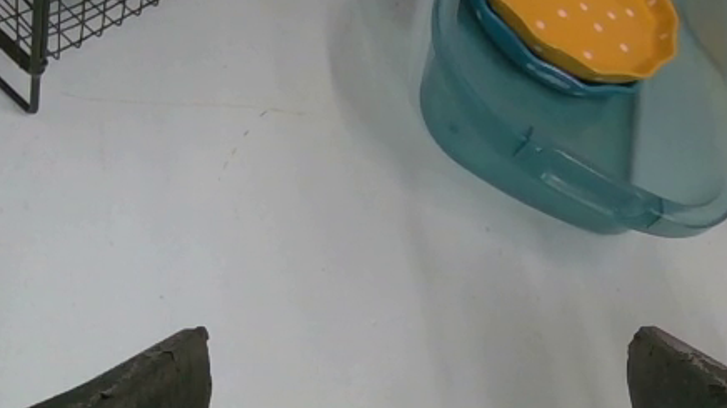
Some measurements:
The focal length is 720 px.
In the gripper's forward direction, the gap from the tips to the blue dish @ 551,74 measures 38.2 cm.
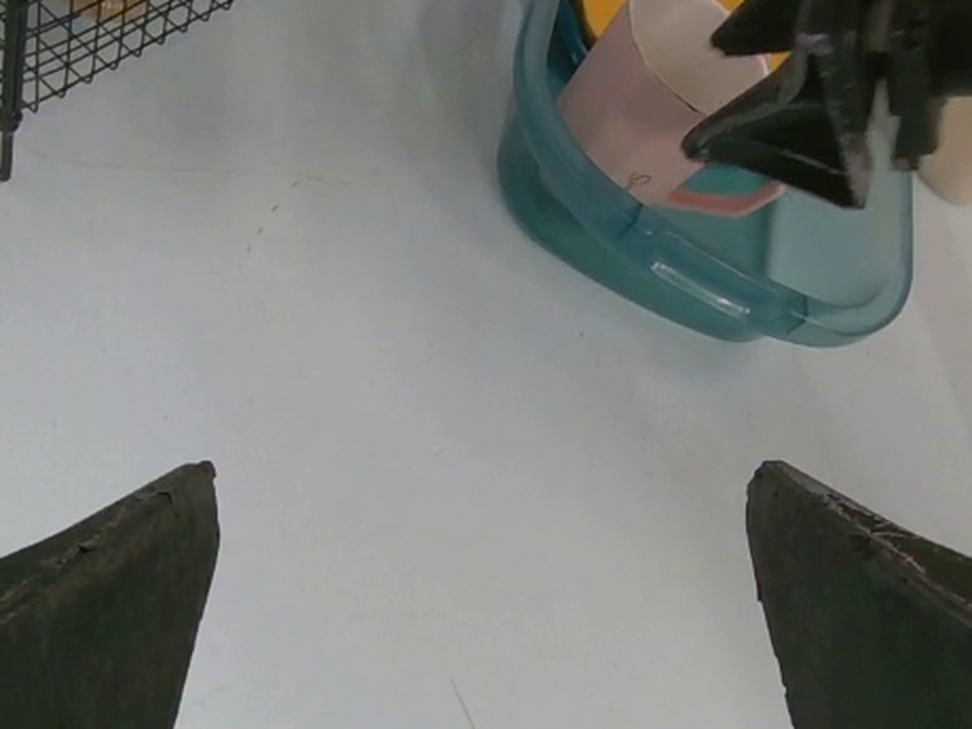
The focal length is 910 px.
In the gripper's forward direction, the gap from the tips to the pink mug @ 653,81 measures 28.1 cm.
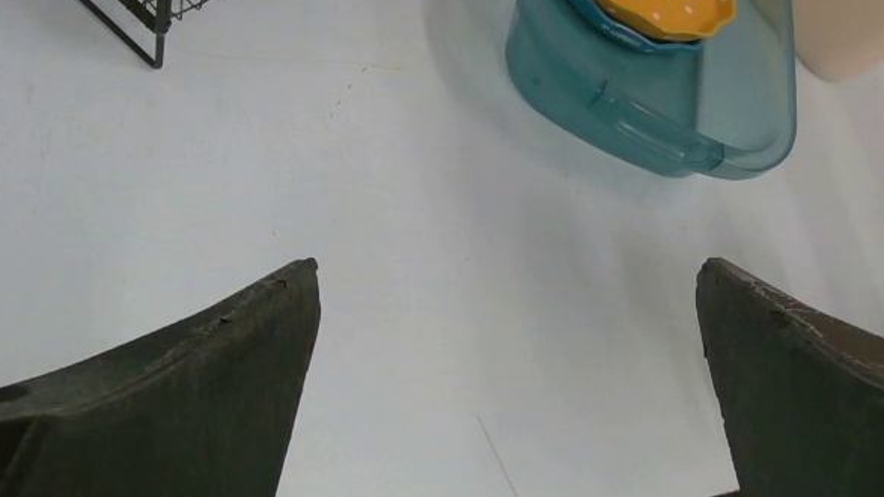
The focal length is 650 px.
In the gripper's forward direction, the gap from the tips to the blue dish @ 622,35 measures 38.4 cm.
